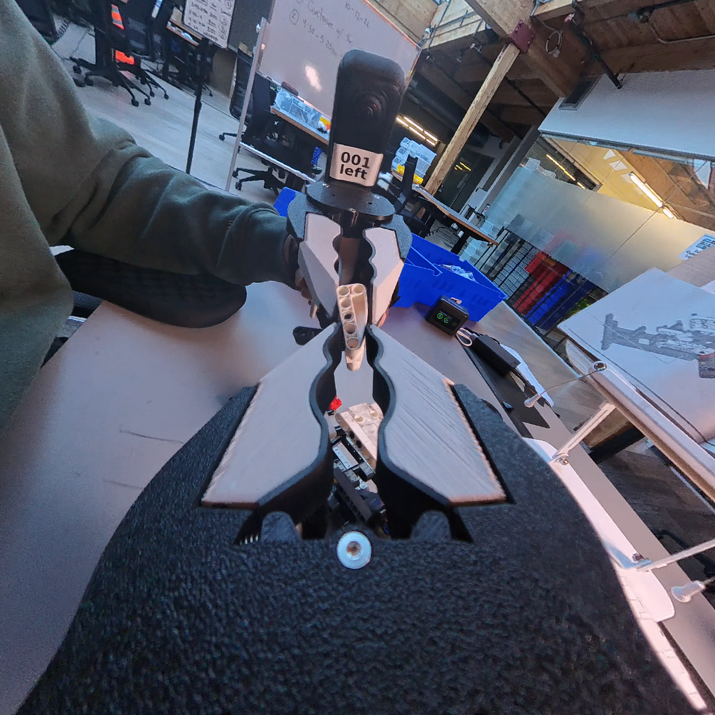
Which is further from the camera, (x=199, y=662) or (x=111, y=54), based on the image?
(x=111, y=54)

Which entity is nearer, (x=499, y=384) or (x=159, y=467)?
(x=159, y=467)

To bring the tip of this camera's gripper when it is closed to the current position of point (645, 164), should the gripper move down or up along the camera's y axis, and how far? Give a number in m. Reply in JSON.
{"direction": "up", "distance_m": 2.360}

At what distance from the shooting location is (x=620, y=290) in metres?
0.394

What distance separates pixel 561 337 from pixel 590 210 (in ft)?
5.776

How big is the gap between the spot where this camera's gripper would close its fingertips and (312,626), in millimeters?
122

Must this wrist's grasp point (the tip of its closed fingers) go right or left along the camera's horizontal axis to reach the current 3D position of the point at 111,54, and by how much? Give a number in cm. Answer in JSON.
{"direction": "left", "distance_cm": 269.7}

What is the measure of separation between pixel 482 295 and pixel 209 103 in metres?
6.232

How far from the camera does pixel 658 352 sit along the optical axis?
326 millimetres

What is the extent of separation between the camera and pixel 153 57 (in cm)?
345.1

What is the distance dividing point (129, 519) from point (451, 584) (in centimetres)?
6.3

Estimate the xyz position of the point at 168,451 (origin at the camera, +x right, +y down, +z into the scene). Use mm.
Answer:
(-138, 69, 220)

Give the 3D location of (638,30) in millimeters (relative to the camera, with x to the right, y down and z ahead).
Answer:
(3508, -4079, 3740)

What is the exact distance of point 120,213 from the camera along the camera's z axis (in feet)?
0.979

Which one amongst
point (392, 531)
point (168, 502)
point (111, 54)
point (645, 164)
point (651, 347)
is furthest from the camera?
point (645, 164)

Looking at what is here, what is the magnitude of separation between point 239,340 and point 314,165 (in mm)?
3834

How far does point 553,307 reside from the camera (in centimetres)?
452.1

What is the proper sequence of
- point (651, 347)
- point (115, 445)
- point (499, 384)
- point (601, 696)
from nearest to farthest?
1. point (601, 696)
2. point (115, 445)
3. point (651, 347)
4. point (499, 384)

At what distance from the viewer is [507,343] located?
3.298 meters

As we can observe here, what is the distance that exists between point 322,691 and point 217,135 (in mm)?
5327

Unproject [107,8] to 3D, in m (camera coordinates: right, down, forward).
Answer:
(-2.404, -3.365, 2.888)

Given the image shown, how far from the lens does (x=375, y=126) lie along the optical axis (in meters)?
0.215

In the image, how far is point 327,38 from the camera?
183.7 cm

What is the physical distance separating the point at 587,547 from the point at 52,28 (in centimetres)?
415.3

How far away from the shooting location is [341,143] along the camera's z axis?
22.7 cm

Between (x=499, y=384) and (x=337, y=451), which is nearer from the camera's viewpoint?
(x=337, y=451)

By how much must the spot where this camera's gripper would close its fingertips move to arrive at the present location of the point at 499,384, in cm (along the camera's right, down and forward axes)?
(28.2, 6.8, 44.4)
